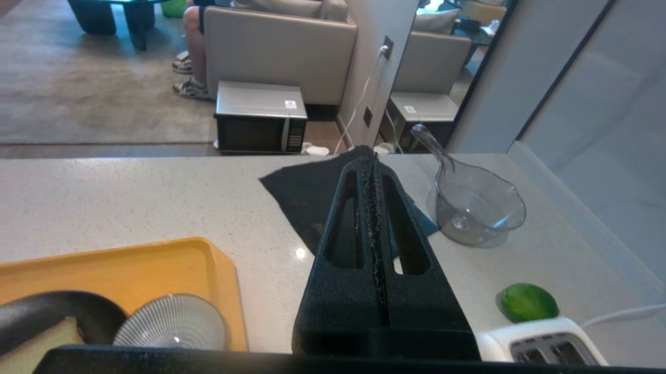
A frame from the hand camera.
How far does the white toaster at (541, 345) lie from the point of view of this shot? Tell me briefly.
Around 0.339 meters.
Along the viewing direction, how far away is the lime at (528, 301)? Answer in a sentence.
I'd estimate 0.516 meters.
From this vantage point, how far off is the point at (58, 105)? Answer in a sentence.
That's 1.907 meters.
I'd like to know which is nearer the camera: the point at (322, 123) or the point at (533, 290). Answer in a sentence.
The point at (533, 290) is the nearer one.
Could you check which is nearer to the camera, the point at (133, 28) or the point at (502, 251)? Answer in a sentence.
The point at (502, 251) is the nearer one.
